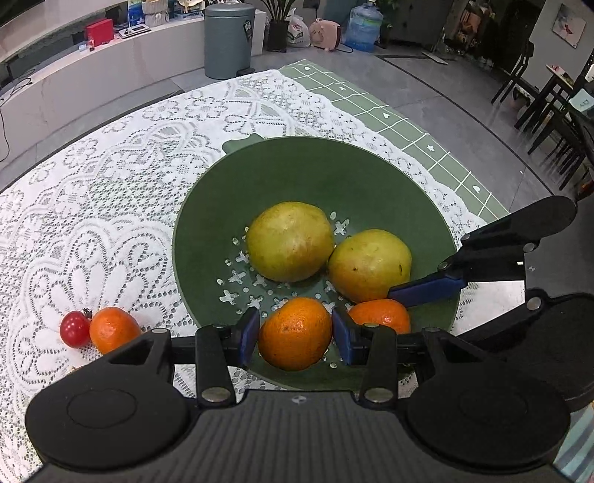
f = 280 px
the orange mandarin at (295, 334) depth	13.3 centimetres
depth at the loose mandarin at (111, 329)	15.5 centimetres
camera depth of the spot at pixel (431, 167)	36.5 centimetres
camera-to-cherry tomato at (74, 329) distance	15.9 centimetres
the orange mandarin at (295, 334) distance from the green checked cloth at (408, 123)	43.4 centimetres
